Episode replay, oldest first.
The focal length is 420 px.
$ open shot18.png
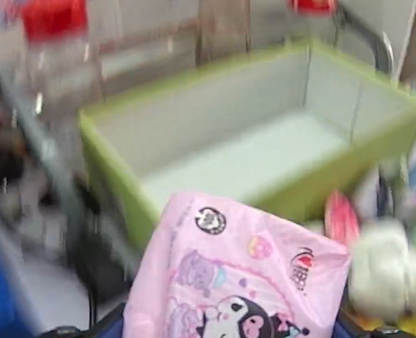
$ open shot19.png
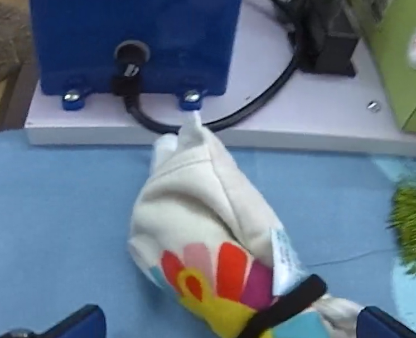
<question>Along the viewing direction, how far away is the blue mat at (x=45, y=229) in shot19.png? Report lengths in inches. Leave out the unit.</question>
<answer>7.0</answer>
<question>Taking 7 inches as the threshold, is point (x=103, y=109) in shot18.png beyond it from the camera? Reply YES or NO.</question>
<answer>YES</answer>
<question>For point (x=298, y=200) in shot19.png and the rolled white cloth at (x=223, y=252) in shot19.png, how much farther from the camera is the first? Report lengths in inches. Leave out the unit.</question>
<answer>2.5</answer>
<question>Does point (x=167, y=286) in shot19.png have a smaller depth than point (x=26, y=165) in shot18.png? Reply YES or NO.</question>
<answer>YES</answer>
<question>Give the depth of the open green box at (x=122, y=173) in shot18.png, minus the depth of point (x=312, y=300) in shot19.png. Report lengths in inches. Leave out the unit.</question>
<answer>5.7</answer>
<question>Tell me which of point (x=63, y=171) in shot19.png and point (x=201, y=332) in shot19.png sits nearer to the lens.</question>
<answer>point (x=201, y=332) in shot19.png</answer>
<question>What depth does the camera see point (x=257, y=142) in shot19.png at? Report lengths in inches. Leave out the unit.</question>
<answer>8.5</answer>
